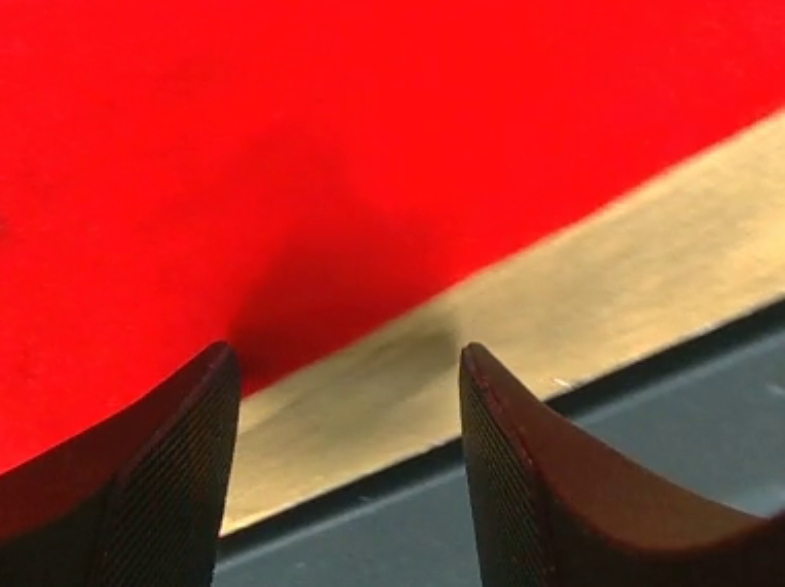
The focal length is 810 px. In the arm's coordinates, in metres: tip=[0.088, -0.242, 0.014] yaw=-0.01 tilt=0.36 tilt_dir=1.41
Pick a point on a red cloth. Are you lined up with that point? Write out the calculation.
Red cloth: pixel (118, 66)
Spot straight below the gripper: (343, 345)
Gap right in the image ≈ -0.033 m
Gap up in the image ≈ 0.056 m
Image right, in the arm's axes = (cos(yaw), sin(yaw)) = (cos(-0.01), sin(-0.01)) = (1.000, -0.010)
Image up, in the arm's axes = (-sin(yaw), cos(yaw)) = (0.010, 1.000)
Move = gap right × image right + gap up × image up = -0.033 × (1.000, -0.010) + 0.056 × (0.010, 1.000) = (-0.032, 0.056) m
New position = tip + move = (0.088, -0.242) + (-0.032, 0.056) = (0.056, -0.186) m
Length of the move = √((-0.032)² + 0.056²) = 0.064 m
Lined up (within 0.02 m)? 0.064 ≥ 0.02, so no
